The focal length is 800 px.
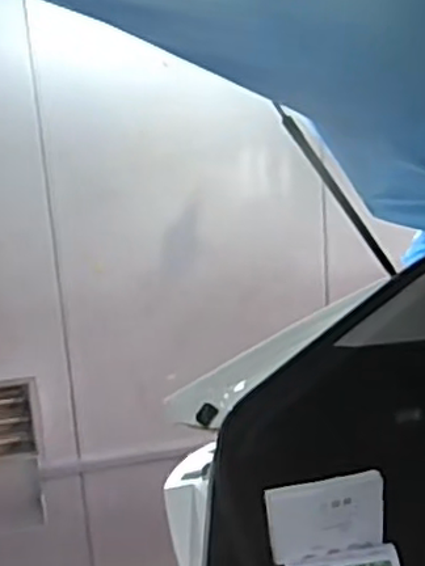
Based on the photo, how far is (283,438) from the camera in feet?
4.827

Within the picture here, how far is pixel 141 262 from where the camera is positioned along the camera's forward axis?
8.979ft

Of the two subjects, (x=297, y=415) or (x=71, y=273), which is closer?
(x=297, y=415)

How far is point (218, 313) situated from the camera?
9.377 feet

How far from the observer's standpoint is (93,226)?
8.849 feet

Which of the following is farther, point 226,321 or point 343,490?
point 226,321

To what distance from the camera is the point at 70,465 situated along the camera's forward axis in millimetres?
2724

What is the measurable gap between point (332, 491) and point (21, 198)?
158.5cm

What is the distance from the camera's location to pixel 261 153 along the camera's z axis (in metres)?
2.724

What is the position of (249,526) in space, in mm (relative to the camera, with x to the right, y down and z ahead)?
(70, 450, 1451)

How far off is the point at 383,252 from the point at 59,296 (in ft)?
4.629

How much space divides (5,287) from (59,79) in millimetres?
680

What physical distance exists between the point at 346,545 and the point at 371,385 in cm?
30.4

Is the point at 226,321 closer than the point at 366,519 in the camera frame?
No

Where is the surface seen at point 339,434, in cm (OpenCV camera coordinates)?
(24.2, 28.9, 149.1)

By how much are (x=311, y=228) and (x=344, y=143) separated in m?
1.484

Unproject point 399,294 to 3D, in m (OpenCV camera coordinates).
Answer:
(0.350, 0.021, 1.470)

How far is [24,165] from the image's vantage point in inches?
103.42

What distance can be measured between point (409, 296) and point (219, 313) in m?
1.435

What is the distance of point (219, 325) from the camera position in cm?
287.1

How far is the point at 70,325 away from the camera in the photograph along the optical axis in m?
2.698
